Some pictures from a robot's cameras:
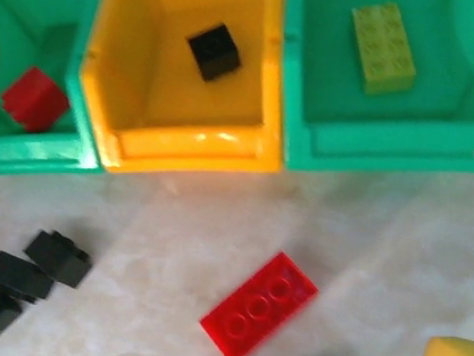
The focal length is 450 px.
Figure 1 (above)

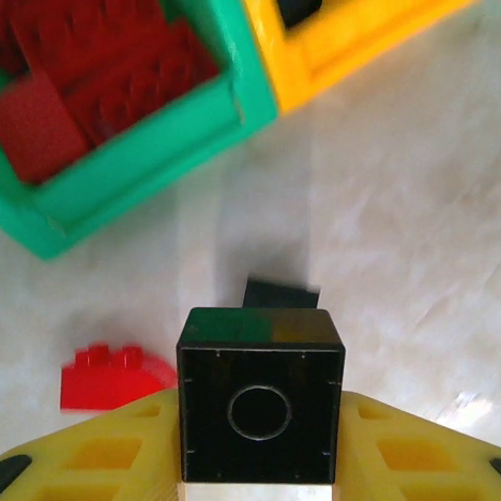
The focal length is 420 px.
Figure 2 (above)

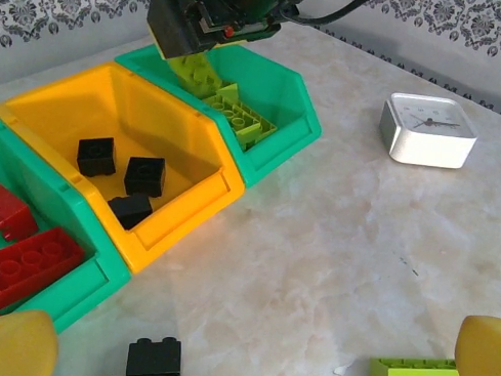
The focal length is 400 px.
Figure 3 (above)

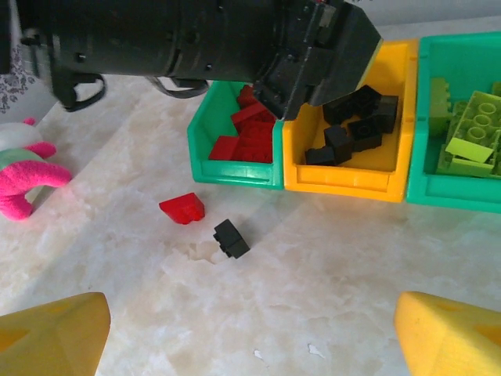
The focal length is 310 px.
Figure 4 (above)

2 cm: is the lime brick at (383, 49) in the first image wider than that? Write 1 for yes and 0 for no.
1
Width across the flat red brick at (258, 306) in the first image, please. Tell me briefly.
Measured across, the flat red brick at (258, 306) in the first image comes to 3.2 cm.
